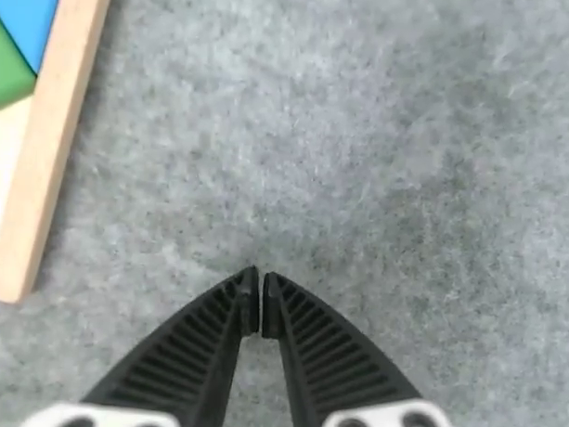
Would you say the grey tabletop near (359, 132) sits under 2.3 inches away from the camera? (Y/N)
N
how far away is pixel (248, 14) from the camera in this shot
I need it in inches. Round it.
around 5 inches
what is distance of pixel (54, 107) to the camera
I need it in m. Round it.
around 0.11 metres
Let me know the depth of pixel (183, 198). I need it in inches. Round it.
around 5 inches
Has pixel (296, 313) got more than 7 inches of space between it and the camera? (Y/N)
N
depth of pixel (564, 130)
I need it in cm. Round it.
around 14 centimetres
